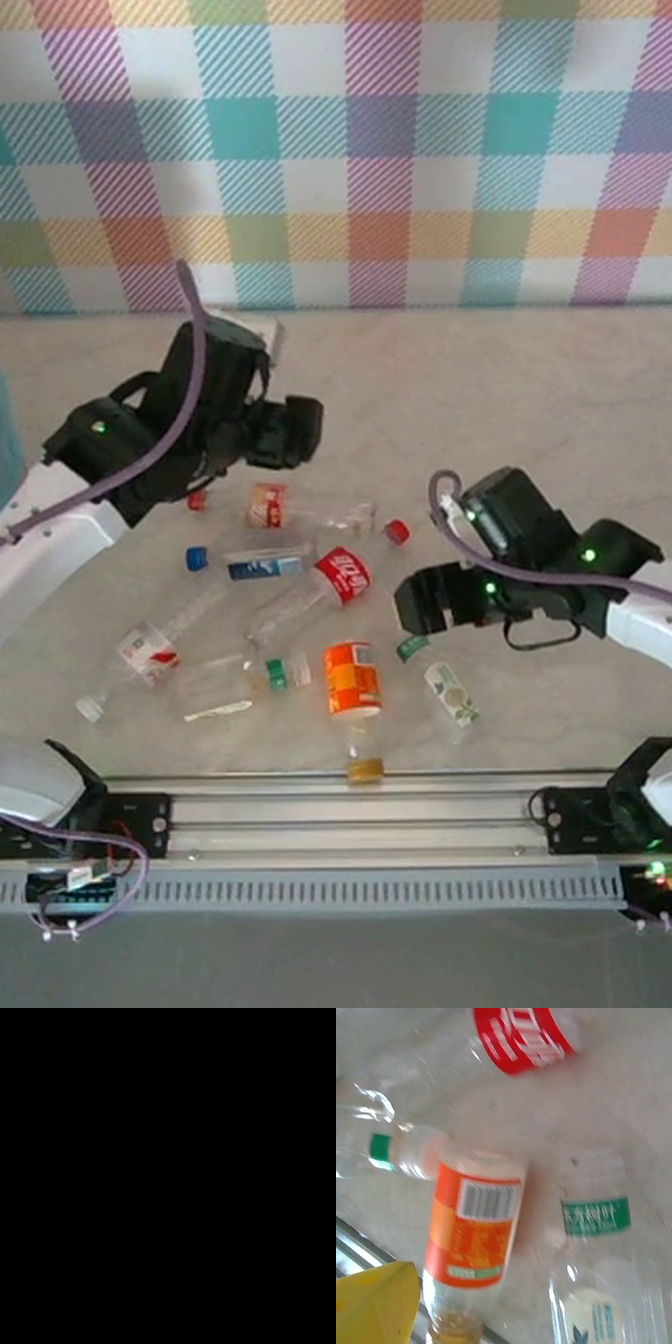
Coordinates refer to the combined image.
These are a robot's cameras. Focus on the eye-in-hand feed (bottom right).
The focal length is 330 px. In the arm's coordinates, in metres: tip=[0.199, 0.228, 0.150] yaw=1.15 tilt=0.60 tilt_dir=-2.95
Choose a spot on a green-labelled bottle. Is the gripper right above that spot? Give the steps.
Green-labelled bottle: pixel (596, 1287)
Where the gripper would land: (610, 1219)
Offset right in the picture ≈ -0.005 m
Offset up in the picture ≈ -0.034 m
Picture right, in the arm's axes = (cos(yaw), sin(yaw)) = (cos(1.15), sin(1.15)) = (0.408, 0.913)
Picture up, in the arm's axes = (-sin(yaw), cos(yaw)) = (-0.913, 0.408)
Move = offset right × picture right + offset up × picture up = -0.005 × (0.408, 0.913) + (-0.034) × (-0.913, 0.408) = (0.029, -0.018) m
New position = tip + move = (0.199, 0.228) + (0.029, -0.018) = (0.228, 0.210) m
Length of the move = √(0.029² + (-0.018)²) = 0.034 m
Lined up (within 0.02 m)? 0.034 ≥ 0.02, so no
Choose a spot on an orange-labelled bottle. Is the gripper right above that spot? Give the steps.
Orange-labelled bottle: pixel (473, 1232)
Where the gripper would land: (610, 1219)
Offset right in the picture ≈ -0.081 m
Offset up in the picture ≈ -0.010 m
Picture right, in the arm's axes = (cos(yaw), sin(yaw)) = (cos(1.15), sin(1.15)) = (0.408, 0.913)
Picture up, in the arm's axes = (-sin(yaw), cos(yaw)) = (-0.913, 0.408)
Move = offset right × picture right + offset up × picture up = -0.081 × (0.408, 0.913) + (-0.010) × (-0.913, 0.408) = (-0.024, -0.078) m
New position = tip + move = (0.199, 0.228) + (-0.024, -0.078) = (0.175, 0.150) m
Length of the move = √((-0.024)² + (-0.078)²) = 0.082 m
Lined up (within 0.02 m)? 0.082 ≥ 0.02, so no
